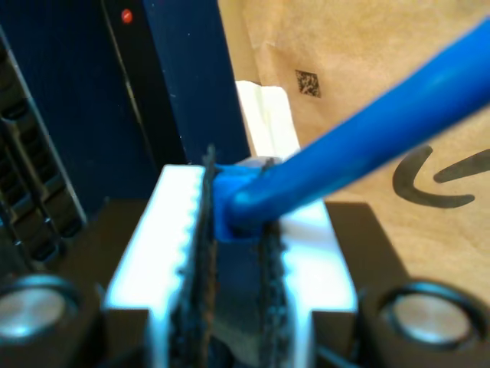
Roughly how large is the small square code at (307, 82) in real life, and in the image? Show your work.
Physical size ≈ 1.8 cm
Endpoints: (306, 71), (310, 96)
Size in pixels = √((310 − 306)² + (96 − 71)²) = 25 px
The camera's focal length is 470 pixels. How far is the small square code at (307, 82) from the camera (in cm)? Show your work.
Distance from the camera = focal length × physical size ÷ size in pixels = 470 × 1.8 ÷ 25 = 33.8 cm
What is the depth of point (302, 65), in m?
0.32
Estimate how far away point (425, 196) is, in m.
0.34
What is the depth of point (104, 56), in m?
0.44
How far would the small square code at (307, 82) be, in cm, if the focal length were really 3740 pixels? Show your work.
Distance from the camera = focal length × physical size ÷ size in pixels = 3740 × 1.8 ÷ 25 = 269.3 cm
